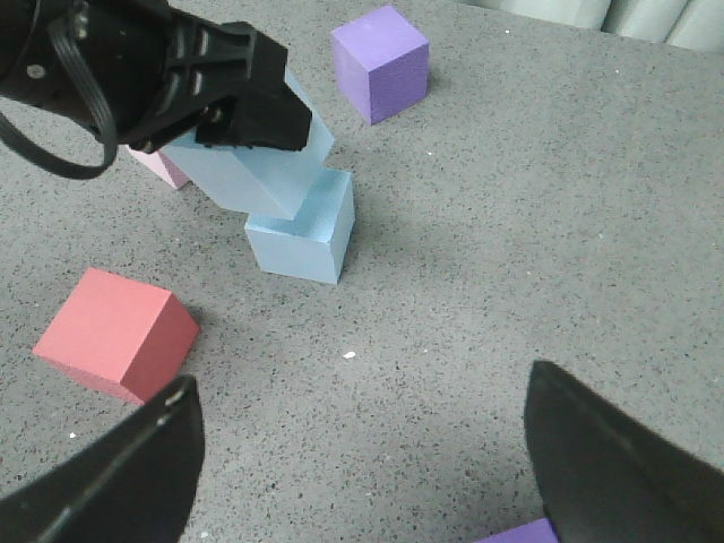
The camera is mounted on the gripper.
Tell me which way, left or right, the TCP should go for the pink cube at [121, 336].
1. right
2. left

2. left

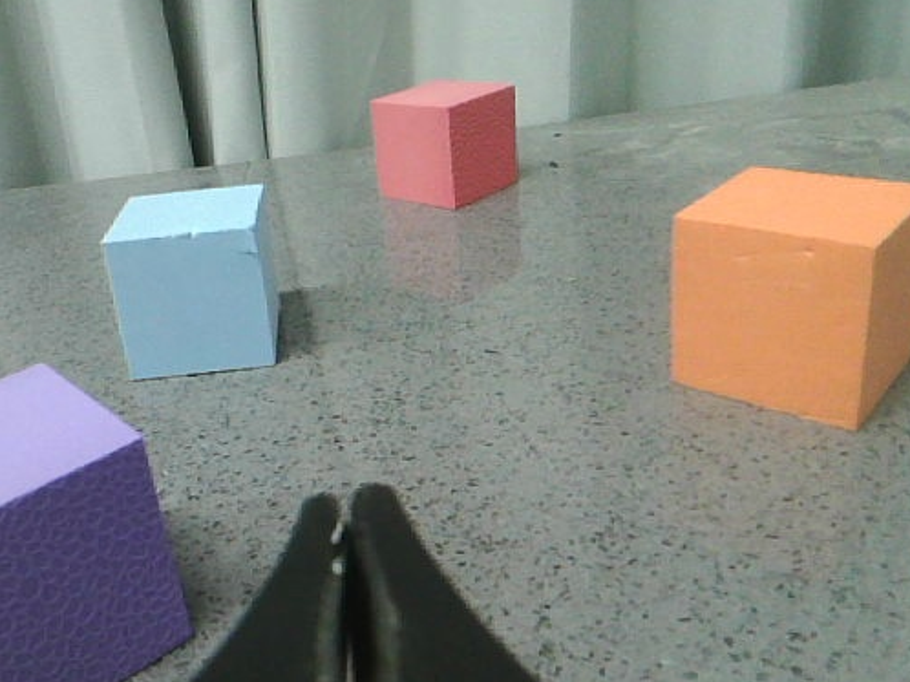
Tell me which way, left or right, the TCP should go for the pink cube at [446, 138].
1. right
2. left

1. right

